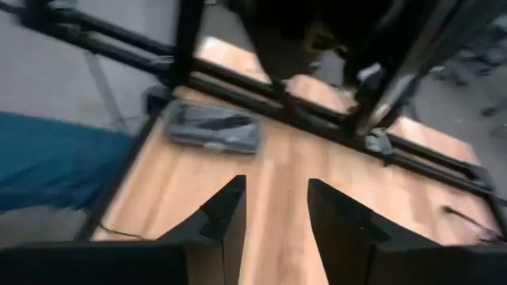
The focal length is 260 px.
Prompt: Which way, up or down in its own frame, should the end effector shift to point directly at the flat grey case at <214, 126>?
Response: Go down.

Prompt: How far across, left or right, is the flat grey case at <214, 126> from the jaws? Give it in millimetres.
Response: About 76 mm to the left, I think.

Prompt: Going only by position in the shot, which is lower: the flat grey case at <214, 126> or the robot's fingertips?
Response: In the shot, the robot's fingertips appear lower than the flat grey case at <214, 126>.

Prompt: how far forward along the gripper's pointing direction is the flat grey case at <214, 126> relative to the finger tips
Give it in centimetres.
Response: 30.0 cm.

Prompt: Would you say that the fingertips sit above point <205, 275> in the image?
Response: Yes.

